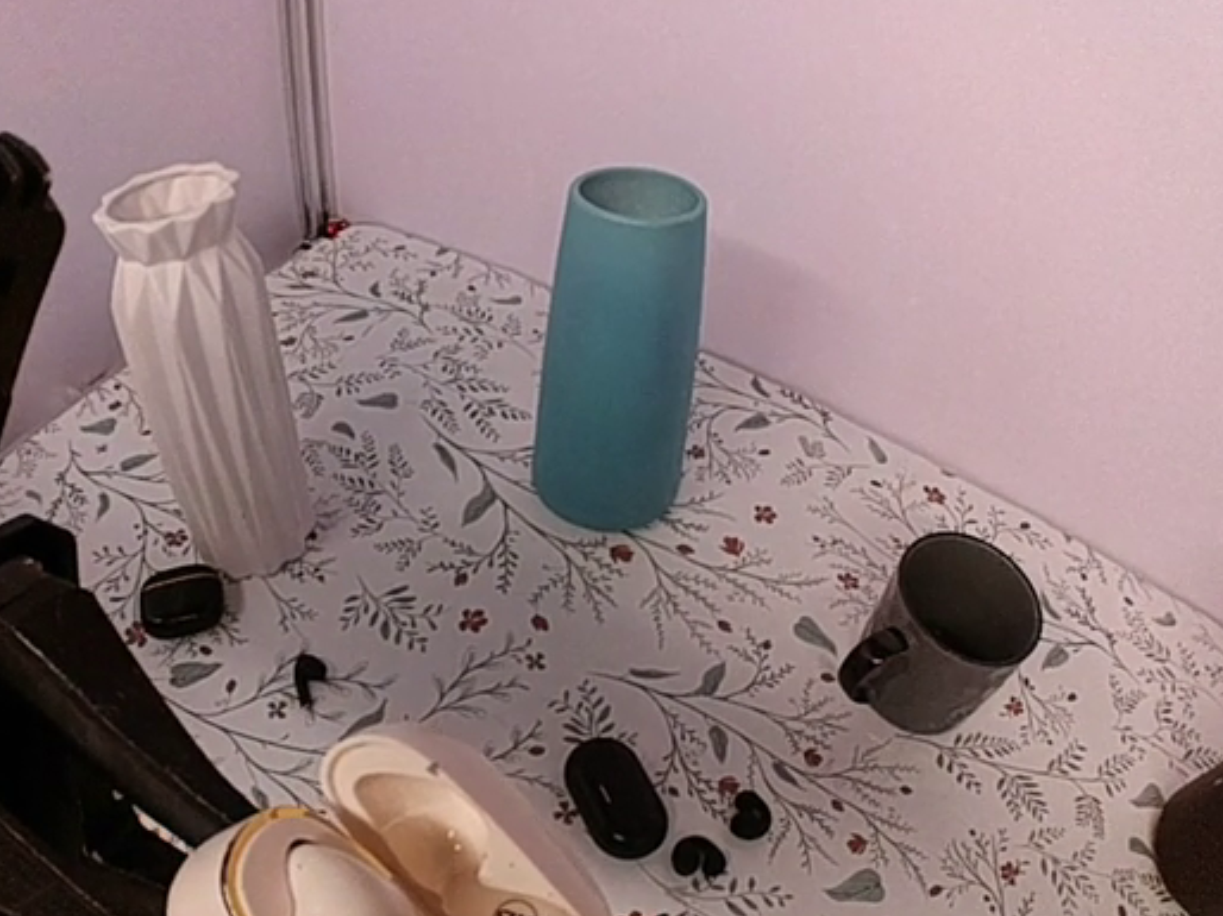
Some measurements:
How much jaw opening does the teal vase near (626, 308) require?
0.081m

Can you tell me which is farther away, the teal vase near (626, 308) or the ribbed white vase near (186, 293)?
the teal vase

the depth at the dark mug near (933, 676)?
0.393m

